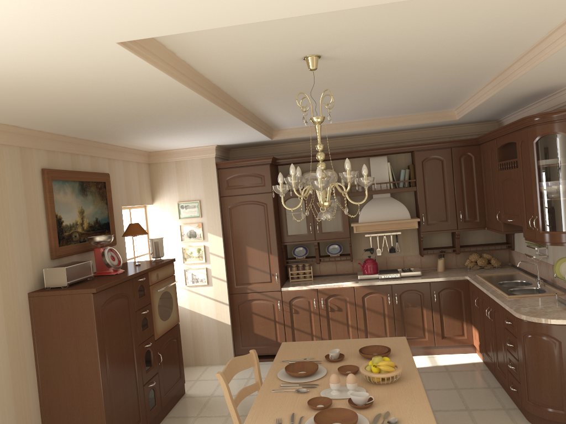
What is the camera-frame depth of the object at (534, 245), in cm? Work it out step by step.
Opposite edges: (525, 242), (545, 247)
True size across the line of sight ≈ 19.7 cm
Apparent size = √((545 - 525)² + (247 - 242)²) = 21 px
Focal length ≈ 490 px
Depth = focal length × true size / apparent size = 490 × 19.7 / 21 = 459.7 cm
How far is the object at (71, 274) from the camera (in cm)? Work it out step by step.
Opposite edges: (44, 280), (92, 268)
True size across the line of sight ≈ 37.0 cm
Apparent size = √((92 - 44)² + (280 - 268)²) = 49 px
Depth = focal length × true size / apparent size = 490 × 37.0 / 49 = 370.0 cm
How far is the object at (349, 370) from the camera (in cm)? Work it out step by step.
Opposite edges: (338, 371), (359, 368)
True size across the line of sight ≈ 12.6 cm
Apparent size = √((359 - 338)² + (371 - 368)²) = 21 px
Depth = focal length × true size / apparent size = 490 × 12.6 / 21 = 294.0 cm
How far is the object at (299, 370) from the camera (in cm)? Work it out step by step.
Opposite edges: (284, 369), (318, 368)
True size across the line of sight ≈ 20.1 cm
Apparent size = √((318 - 284)² + (369 - 368)²) = 34 px
Depth = focal length × true size / apparent size = 490 × 20.1 / 34 = 289.7 cm
